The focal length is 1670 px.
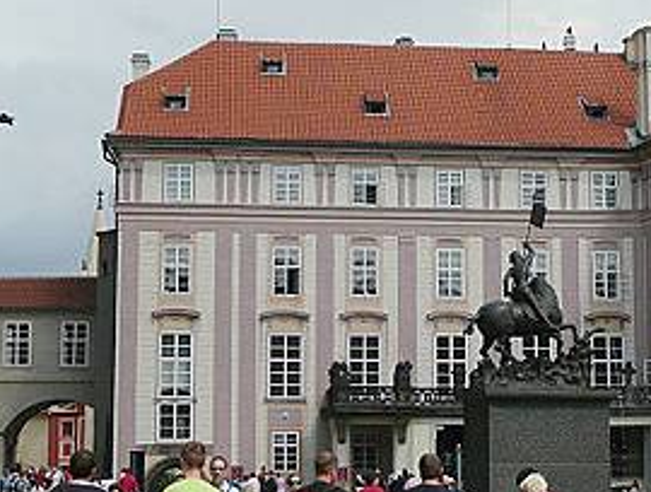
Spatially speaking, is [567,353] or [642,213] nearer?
[567,353]

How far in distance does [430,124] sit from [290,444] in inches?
568

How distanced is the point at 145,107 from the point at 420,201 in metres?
11.6

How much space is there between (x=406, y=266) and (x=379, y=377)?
4565mm

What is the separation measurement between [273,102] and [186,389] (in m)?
12.5

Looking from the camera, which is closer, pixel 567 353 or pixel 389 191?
pixel 567 353

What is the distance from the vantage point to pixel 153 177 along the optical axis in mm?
66458

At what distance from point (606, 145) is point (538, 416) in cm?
5091

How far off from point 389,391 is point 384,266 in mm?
5510

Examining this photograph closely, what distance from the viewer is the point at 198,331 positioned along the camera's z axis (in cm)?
6560

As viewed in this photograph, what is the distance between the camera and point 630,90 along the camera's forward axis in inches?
2827

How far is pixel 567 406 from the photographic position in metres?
18.9

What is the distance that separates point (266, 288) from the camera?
217ft

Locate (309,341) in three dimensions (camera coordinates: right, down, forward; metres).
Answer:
(-0.61, 3.75, 65.96)

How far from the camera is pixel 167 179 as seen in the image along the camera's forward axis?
218 feet

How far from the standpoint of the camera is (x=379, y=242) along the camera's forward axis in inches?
2641

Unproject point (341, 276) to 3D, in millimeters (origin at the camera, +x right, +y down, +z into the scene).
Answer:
(631, 1199, 66635)

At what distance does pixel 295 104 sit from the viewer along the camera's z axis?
68.9m

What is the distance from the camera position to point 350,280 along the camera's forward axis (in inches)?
2627

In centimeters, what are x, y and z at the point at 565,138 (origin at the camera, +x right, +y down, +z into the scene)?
(994, -446, 6885)

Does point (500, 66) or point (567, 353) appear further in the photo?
point (500, 66)
